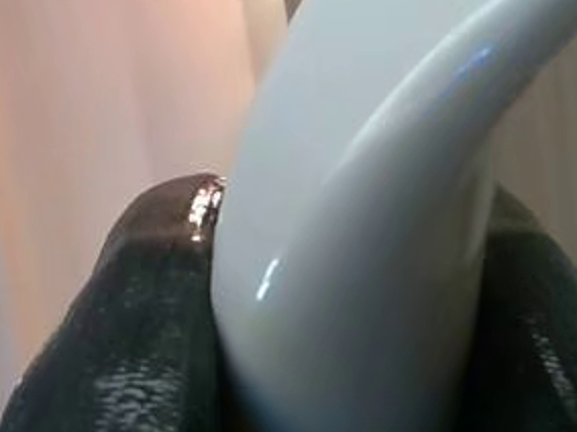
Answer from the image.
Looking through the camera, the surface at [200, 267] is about 2.7 inches away.
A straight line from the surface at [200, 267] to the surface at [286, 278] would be 0.5 inches long.
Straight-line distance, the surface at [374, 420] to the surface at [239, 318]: 0.5 inches.
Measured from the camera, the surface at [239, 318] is 2.4 inches away.
